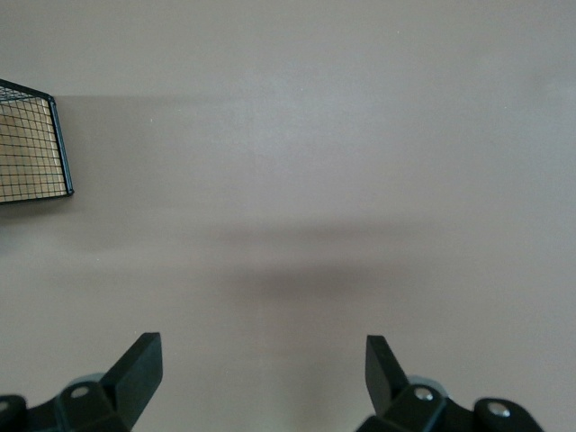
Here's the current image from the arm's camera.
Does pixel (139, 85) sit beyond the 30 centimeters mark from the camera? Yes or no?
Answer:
Yes
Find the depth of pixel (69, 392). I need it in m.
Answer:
It's about 0.11 meters away.
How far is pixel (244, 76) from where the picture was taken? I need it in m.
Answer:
0.53 meters or so.
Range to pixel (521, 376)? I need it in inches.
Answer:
Depth: 23 inches.
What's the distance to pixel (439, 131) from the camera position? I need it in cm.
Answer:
About 53 centimeters from the camera.
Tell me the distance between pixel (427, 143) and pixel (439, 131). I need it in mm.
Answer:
About 25 millimeters, straight-line.
